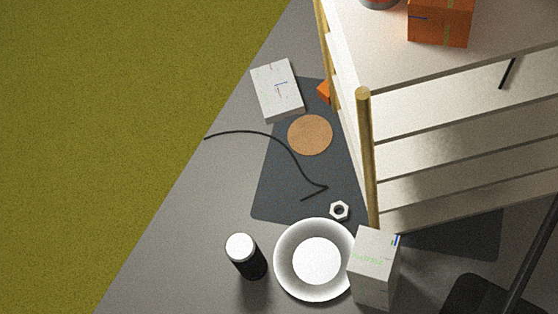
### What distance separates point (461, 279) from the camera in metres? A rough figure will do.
I'd say 1.2 metres.

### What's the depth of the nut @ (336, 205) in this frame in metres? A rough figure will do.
Around 1.3 metres.

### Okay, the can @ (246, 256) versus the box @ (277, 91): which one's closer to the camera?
It's the can.

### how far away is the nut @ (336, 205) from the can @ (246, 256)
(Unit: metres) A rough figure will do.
Estimated: 0.2 metres.

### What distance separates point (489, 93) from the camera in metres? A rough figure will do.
0.9 metres, roughly.

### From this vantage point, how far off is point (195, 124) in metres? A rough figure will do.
2.4 metres or so.

